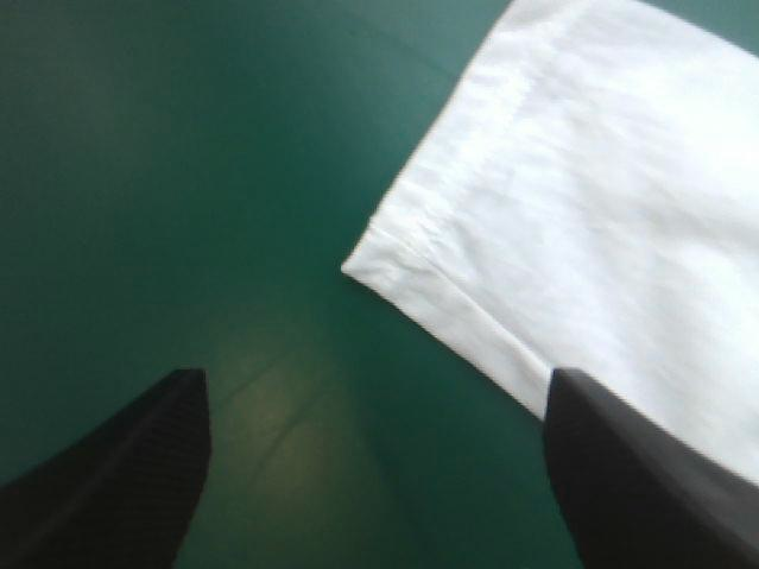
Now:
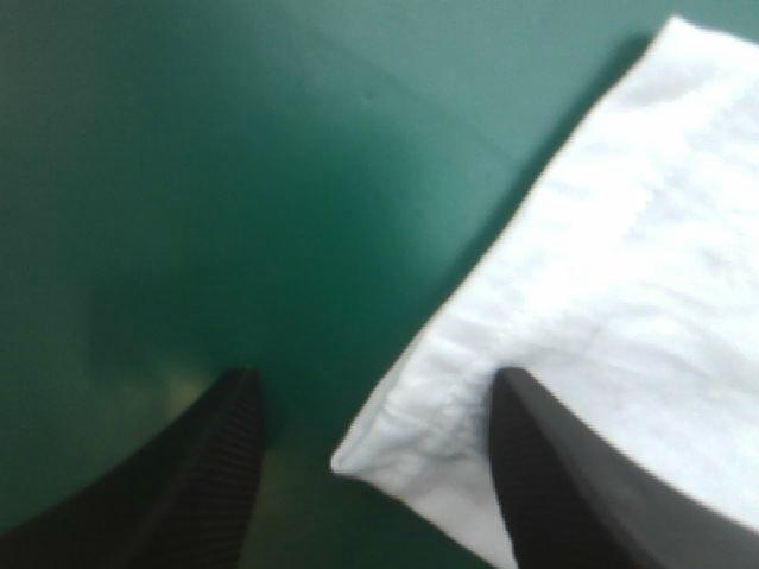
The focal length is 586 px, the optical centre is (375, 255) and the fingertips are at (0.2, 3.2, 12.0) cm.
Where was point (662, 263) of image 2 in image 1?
[547, 126]
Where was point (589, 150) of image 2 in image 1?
[492, 56]
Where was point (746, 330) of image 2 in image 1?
[605, 170]
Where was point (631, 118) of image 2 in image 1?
[517, 34]
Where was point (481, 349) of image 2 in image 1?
[434, 188]
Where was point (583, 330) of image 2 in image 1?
[502, 174]
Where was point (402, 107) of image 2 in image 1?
[375, 37]
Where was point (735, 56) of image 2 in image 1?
out of view
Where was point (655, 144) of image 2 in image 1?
[534, 49]
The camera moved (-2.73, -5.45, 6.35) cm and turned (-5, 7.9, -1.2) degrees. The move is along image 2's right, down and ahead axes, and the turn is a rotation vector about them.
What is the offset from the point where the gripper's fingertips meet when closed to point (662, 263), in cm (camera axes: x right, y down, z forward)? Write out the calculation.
Match in image 1: (547, 126)
Lens distortion: small
With the camera's turn undone = (547, 126) rotated by (5, -7.9, 1.2) degrees = (468, 79)
Disparity in x = 468 - 662 = -194 px
Pixels from centre = 468 - 375 = 93 px
Depth = (focal length * move right - pixels from centre * move ahead) / disparity = (586 * (-2.73) - 93 * 6.35) / (-194) = (-1599.78 - 590.55) / (-194) = -2190.33 / (-194) = 11.3 cm
Right of the camera = (x - centre x) * depth / focal length = (662 - 375) * 11.3 / 586 = 5.5 cm
Down from the camera = (y - centre y) * depth / focal length = (263 - 255) * 11.3 / 586 = 0.2 cm
Offset = (right, down, depth) - fingertips = (5.5, 0.2, 11.3) - (0.2, 3.2, 12.0) = (5.3, -3.0, -0.7) cm
Is that point where the fingertips would close? no
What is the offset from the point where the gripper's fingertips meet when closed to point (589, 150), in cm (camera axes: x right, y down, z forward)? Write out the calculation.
Match in image 1: (492, 56)
Lens distortion: small
With the camera's turn undone = (492, 56) rotated by (5, -7.9, 1.2) degrees = (417, 3)
Disparity in x = 417 - 589 = -172 px
Pixels from centre = 417 - 375 = 42 px
Depth = (focal length * move right - pixels from centre * move ahead) / disparity = (586 * (-2.73) - 42 * 6.35) / (-172) = (-1599.78 - 266.7) / (-172) = -1866.48 / (-172) = 10.9 cm
Right of the camera = (x - centre x) * depth / focal length = (589 - 375) * 10.9 / 586 = 4.0 cm
Down from the camera = (y - centre y) * depth / focal length = (150 - 255) * 10.9 / 586 = -2.0 cm
Offset = (right, down, depth) - fingertips = (4.0, -2.0, 10.9) - (0.2, 3.2, 12.0) = (3.8, -5.2, -1.1) cm
Is that point where the fingertips would close? no
